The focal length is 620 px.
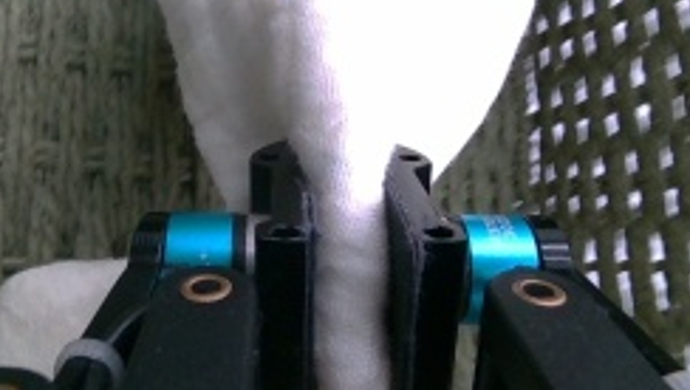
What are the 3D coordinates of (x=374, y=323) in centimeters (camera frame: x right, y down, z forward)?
(0.4, 1.8, 8.9)

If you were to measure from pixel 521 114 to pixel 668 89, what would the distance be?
48mm

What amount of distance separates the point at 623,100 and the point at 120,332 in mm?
159

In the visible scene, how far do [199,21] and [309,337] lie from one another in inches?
2.26

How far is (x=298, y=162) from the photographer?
0.094 m

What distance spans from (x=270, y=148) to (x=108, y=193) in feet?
0.187

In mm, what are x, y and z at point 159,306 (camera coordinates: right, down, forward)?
(-20, 12, 66)

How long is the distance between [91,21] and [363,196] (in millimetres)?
88

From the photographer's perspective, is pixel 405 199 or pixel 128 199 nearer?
pixel 405 199

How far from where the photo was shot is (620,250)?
17.9cm

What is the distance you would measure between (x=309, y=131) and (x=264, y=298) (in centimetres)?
2.7

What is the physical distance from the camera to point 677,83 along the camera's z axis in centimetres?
16.8

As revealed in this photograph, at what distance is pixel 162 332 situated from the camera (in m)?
0.062

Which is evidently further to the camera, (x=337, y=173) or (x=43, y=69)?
(x=43, y=69)

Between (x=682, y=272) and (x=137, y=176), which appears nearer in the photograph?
(x=137, y=176)

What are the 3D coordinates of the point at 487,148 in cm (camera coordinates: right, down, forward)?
(4.4, -1.5, 19.9)

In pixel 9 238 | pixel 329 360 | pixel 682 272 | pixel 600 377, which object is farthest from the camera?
pixel 682 272

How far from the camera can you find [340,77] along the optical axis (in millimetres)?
93

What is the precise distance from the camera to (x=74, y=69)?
0.443 ft

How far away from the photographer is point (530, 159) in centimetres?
20.7

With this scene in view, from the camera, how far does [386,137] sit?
96 mm

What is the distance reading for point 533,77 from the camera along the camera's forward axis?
21.0 cm

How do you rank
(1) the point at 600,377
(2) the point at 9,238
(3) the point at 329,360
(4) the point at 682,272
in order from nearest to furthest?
(1) the point at 600,377 → (3) the point at 329,360 → (2) the point at 9,238 → (4) the point at 682,272
